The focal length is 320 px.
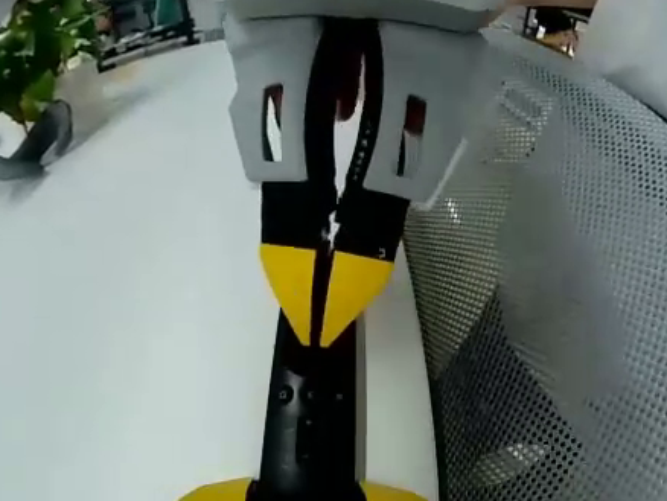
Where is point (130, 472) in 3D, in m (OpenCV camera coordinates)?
(-0.094, 0.097, 0.099)

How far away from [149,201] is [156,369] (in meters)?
0.158

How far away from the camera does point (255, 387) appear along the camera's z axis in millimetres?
137

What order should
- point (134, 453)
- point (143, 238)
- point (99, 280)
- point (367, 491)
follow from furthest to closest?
1. point (143, 238)
2. point (99, 280)
3. point (134, 453)
4. point (367, 491)

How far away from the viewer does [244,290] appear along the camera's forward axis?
0.177m

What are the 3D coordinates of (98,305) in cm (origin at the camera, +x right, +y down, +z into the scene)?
(-15.0, 2.7, 16.5)

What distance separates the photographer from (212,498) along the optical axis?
0.071m

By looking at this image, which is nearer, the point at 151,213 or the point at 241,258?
the point at 241,258

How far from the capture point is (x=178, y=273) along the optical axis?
0.185 meters

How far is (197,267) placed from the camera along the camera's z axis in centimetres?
18.8

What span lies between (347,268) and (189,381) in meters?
0.100

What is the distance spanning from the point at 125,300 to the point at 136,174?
0.549 feet

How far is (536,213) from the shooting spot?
0.187m

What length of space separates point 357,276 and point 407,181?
3.3 cm

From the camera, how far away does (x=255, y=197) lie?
0.240 metres

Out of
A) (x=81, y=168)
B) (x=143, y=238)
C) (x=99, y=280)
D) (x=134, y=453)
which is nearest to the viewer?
(x=134, y=453)

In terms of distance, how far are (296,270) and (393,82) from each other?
2.58 inches

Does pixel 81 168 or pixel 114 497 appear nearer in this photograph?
pixel 114 497

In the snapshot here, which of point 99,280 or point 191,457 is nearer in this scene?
point 191,457

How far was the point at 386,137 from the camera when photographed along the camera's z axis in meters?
0.085

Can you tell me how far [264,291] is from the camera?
0.177m

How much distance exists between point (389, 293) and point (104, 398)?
169 mm

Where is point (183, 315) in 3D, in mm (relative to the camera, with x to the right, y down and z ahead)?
(-83, 34, 163)
